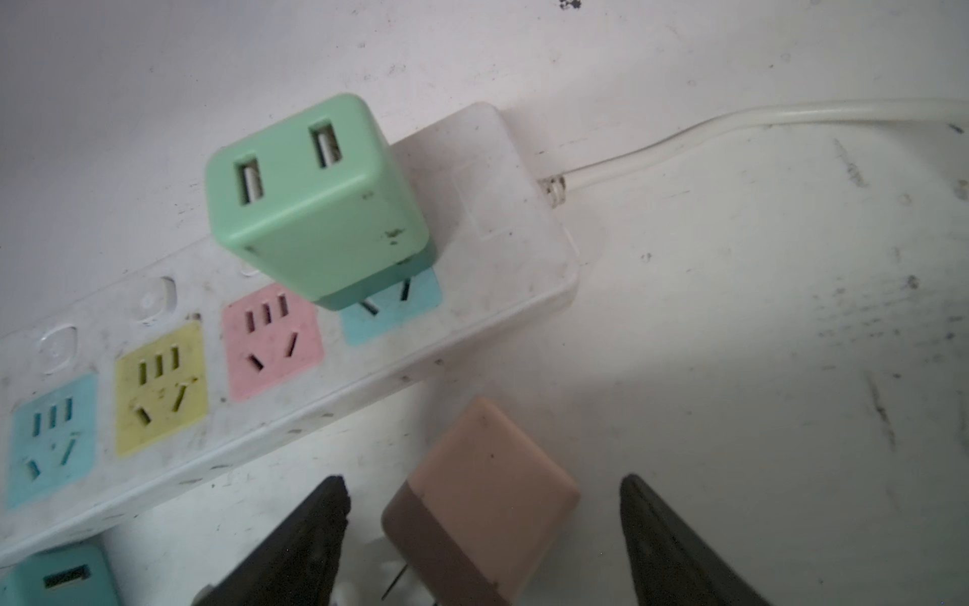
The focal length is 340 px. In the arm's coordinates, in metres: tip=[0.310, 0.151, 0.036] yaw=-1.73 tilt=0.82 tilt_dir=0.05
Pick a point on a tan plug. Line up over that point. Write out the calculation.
Tan plug: at (498, 460)
Going straight down, the gripper lands at: (481, 490)
Gap right in the image ≈ 0.005 m
Gap up in the image ≈ 0.007 m
Image right, in the arm's axes = (cos(yaw), sin(yaw)) = (cos(-1.73), sin(-1.73)) = (-0.159, -0.987)
Image up, in the arm's axes = (-sin(yaw), cos(yaw)) = (0.987, -0.159)
Move = gap right · image right + gap up · image up = 0.005 · (-0.159, -0.987) + 0.007 · (0.987, -0.159) = (0.006, -0.006) m
Target = tip + move = (0.310, 0.151) + (0.006, -0.006) = (0.316, 0.145) m
Length of the move = √(0.006² + (-0.006)²) = 0.008 m
Lined up to begin with (within 0.02 m)? 0.008 < 0.02, so yes
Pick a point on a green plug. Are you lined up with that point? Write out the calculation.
Green plug: at (314, 200)
Going straight down, the gripper lands at: (481, 490)
Gap right in the image ≈ -0.023 m
Gap up in the image ≈ 0.058 m
Image right, in the arm's axes = (cos(yaw), sin(yaw)) = (cos(-1.73), sin(-1.73)) = (-0.159, -0.987)
Image up, in the arm's axes = (-sin(yaw), cos(yaw)) = (0.987, -0.159)
Move = gap right · image right + gap up · image up = -0.023 · (-0.159, -0.987) + 0.058 · (0.987, -0.159) = (0.061, 0.013) m
Target = tip + move = (0.310, 0.151) + (0.061, 0.013) = (0.371, 0.164) m
Length of the move = √(0.061² + 0.013²) = 0.062 m
Lined up (within 0.02 m)? 0.062 ≥ 0.02, so no
